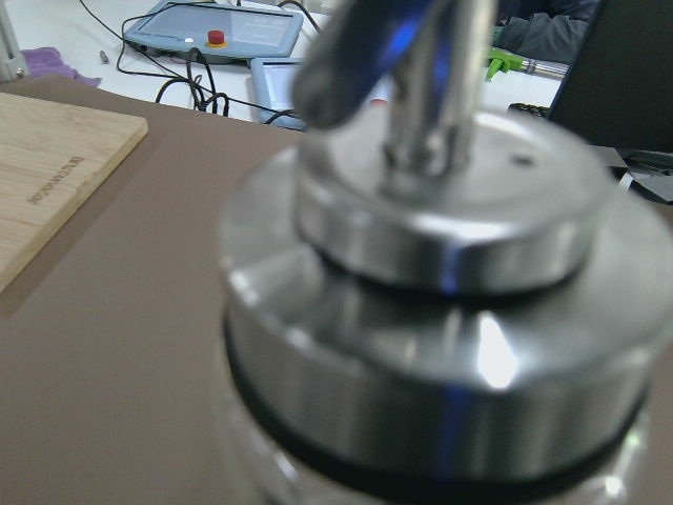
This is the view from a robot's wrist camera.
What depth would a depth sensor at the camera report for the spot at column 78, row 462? I'd say 26.7 cm.
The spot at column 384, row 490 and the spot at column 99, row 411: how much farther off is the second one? I'd say 15.8 cm.
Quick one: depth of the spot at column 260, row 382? Somewhere near 13.4 cm.
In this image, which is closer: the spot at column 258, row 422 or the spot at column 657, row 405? I'd say the spot at column 258, row 422.
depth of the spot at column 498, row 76 Somewhere near 94.9 cm.
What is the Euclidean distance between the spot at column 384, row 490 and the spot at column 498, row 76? About 96.2 cm apart.
